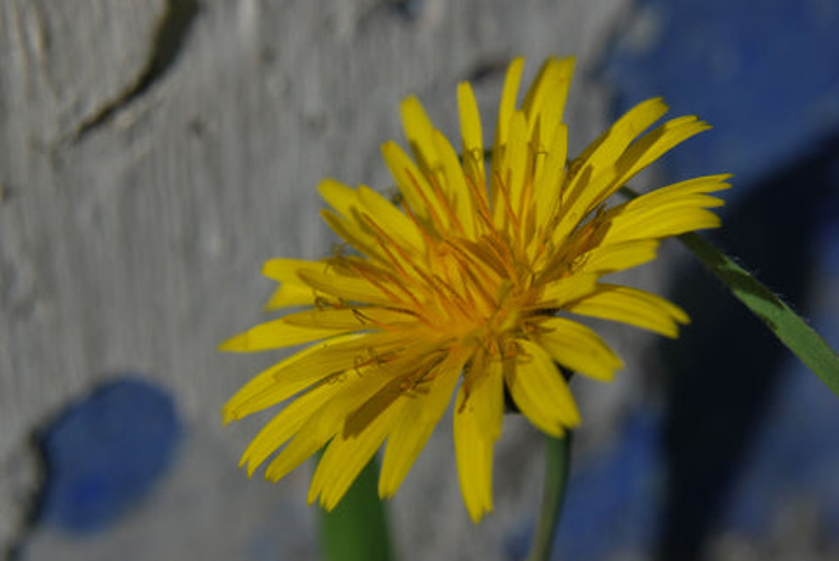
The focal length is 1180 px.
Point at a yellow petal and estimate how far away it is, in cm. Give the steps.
Pixel: (418, 425)
Endpoints: (380, 495), (458, 353)
Span in the image = sqrt((458 - 380)^2 + (495 - 353)^2) = 162 px
Physical span: about 1.0 cm
Distance from the camera = focal length * physical span / span in the image = 1180 * 1.0 / 162 = 7.3 cm
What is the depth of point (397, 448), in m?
0.073
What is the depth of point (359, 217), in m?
0.088
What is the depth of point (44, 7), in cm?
10.9
